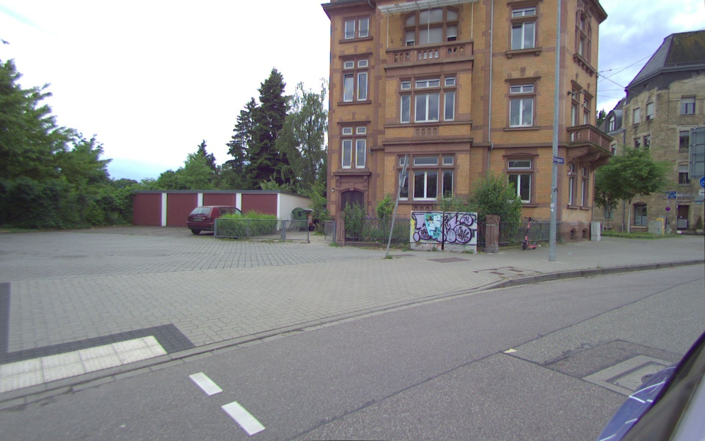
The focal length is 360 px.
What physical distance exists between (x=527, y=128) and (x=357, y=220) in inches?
406

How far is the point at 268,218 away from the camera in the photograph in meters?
19.6

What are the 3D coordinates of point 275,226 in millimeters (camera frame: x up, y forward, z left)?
(-545, 20109, 4000)

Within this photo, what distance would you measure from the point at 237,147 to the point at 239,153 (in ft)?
5.15

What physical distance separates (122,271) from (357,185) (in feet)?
46.6

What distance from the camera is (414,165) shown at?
18.1 meters

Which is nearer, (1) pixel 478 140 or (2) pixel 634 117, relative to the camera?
(1) pixel 478 140

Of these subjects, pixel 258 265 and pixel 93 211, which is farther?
pixel 93 211

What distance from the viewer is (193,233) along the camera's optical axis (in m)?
18.5

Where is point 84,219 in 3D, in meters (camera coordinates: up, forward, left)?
(-0.20, 21.46, 15.53)

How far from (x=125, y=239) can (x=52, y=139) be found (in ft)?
48.9

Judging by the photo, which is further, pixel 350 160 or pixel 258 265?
pixel 350 160

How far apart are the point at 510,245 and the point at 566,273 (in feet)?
16.3

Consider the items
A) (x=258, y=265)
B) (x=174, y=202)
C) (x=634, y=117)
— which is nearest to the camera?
(x=258, y=265)

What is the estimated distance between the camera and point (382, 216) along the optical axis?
14850mm

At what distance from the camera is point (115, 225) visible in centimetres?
2356

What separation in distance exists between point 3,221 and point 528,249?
86.3 ft

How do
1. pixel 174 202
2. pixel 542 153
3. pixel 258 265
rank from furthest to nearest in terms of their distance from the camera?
pixel 174 202 > pixel 542 153 > pixel 258 265

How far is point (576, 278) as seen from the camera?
918cm

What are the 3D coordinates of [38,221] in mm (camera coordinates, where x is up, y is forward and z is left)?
(-236, 19204, 16305)

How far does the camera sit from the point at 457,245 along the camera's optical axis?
12920 millimetres

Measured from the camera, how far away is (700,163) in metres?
17.4

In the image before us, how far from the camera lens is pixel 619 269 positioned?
411 inches
